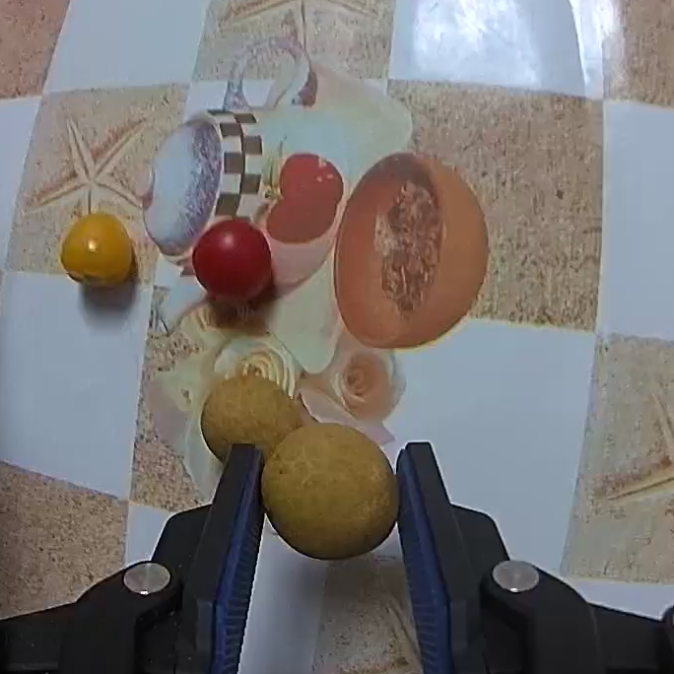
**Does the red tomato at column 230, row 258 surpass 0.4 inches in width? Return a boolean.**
true

